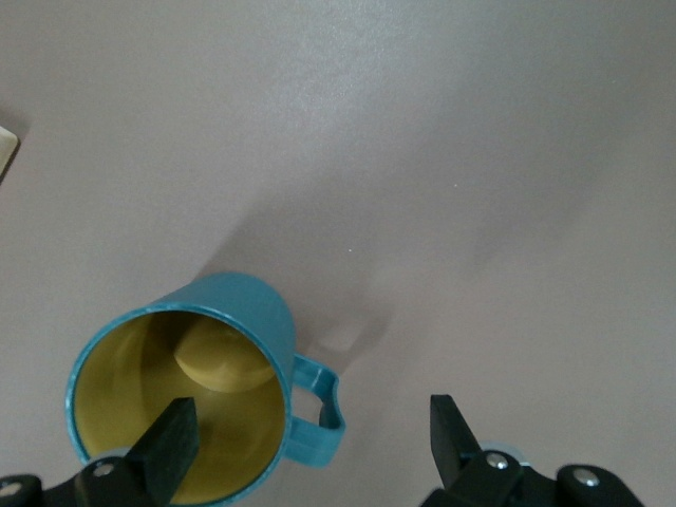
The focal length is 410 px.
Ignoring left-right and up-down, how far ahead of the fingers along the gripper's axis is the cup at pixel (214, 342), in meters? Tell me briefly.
About 0.062 metres along the axis.
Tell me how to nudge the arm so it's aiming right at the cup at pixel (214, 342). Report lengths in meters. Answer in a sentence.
0.058 metres left and 0.005 metres up should do it.
